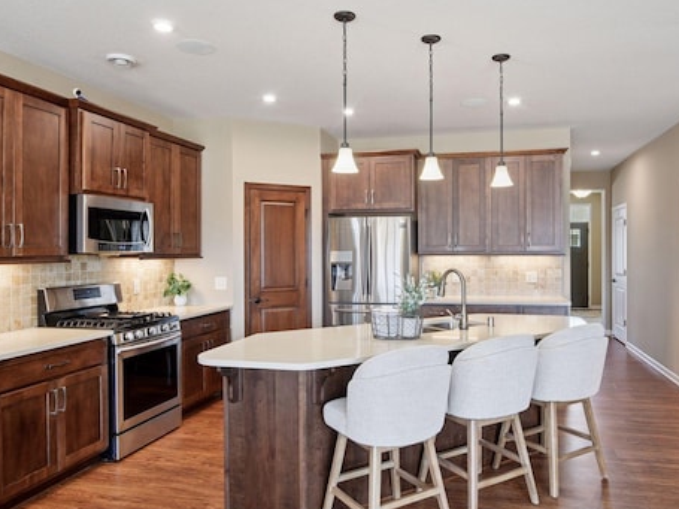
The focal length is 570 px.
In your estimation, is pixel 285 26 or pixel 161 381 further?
pixel 161 381

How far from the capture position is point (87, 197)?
13.3 ft

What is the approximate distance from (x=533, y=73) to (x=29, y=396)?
3899mm

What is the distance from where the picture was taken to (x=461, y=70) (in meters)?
4.14

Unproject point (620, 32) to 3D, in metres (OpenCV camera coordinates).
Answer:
(1.69, -1.34, 3.34)

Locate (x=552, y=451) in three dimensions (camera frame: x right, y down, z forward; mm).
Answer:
(1195, 1103, 3139)

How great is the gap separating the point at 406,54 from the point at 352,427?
2483 mm

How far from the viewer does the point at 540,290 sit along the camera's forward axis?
600 cm

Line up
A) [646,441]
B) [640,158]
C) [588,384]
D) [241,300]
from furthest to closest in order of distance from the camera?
[640,158]
[241,300]
[646,441]
[588,384]

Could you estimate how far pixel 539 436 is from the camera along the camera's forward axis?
395 centimetres

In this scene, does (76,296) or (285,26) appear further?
(76,296)

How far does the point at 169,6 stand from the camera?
316 centimetres

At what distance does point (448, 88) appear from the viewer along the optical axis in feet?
15.0

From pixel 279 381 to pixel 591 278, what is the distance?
1081 centimetres

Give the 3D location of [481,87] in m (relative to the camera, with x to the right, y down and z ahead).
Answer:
(1.14, -1.34, 4.53)

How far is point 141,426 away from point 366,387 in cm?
233

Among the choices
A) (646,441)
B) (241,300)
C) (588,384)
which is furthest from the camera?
(241,300)

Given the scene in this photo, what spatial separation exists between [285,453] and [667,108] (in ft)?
15.2

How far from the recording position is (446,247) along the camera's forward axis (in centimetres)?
597

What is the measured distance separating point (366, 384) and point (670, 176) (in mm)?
5116

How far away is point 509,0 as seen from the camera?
296 cm

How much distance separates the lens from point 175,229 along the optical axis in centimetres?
532

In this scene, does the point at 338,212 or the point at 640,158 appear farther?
the point at 640,158
